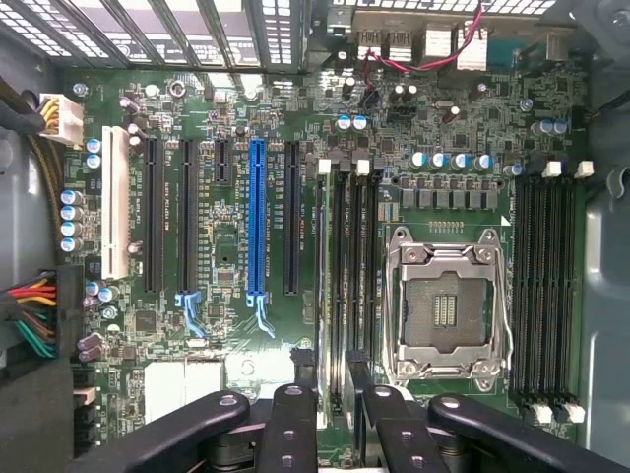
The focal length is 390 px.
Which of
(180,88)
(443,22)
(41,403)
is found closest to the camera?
(41,403)

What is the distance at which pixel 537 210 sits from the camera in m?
0.240

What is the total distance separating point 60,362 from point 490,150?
0.903 ft

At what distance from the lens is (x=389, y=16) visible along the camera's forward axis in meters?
0.205

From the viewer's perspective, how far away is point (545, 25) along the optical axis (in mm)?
210

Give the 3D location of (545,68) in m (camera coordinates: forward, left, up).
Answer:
(0.230, -0.139, 0.104)

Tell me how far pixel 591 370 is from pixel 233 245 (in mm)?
237

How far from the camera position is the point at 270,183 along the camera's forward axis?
0.773ft

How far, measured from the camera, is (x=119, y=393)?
9.21 inches

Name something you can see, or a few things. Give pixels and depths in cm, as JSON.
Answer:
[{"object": "socket", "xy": [445, 306], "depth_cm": 24.0}]

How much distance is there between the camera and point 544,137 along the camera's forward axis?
0.244 metres

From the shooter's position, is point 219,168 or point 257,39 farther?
point 219,168

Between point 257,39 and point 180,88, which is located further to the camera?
point 180,88

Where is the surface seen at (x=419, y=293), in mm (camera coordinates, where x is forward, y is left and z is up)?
(239, -65, -32)

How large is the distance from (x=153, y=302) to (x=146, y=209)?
5.6cm

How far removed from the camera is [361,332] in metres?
0.239

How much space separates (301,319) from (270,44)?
15.5cm

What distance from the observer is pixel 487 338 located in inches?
9.51
